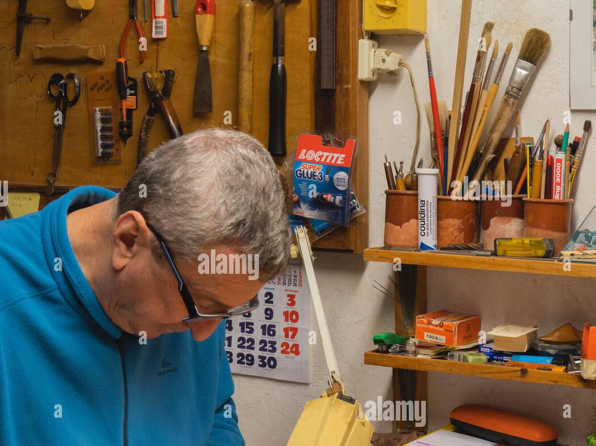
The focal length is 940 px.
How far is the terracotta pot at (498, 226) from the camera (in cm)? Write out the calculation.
Edges: (492, 200), (492, 250)
Physical size parallel to the image plane ≈ 11.4 cm
Size in the image = 250 - 200 = 50 px
Depth = focal length · physical size / size in the image = 940 · 11.4 / 50 = 214.3 cm
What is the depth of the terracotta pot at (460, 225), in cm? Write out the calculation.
Edges: (447, 196), (447, 248)
Physical size parallel to the image plane ≈ 12.0 cm
Size in the image = 248 - 196 = 52 px
Depth = focal length · physical size / size in the image = 940 · 12.0 / 52 = 216.9 cm
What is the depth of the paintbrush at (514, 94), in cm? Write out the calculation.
Edges: (538, 28), (481, 178)
Physical size parallel to the image plane ≈ 36.1 cm
Size in the image = √((538 - 481)² + (178 - 28)²) = 160 px
Depth = focal length · physical size / size in the image = 940 · 36.1 / 160 = 212.1 cm
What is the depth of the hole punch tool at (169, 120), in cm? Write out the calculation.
Edges: (146, 71), (139, 164)
Physical size parallel to the image plane ≈ 26.4 cm
Size in the image = √((146 - 139)² + (164 - 71)²) = 93 px
Depth = focal length · physical size / size in the image = 940 · 26.4 / 93 = 266.8 cm
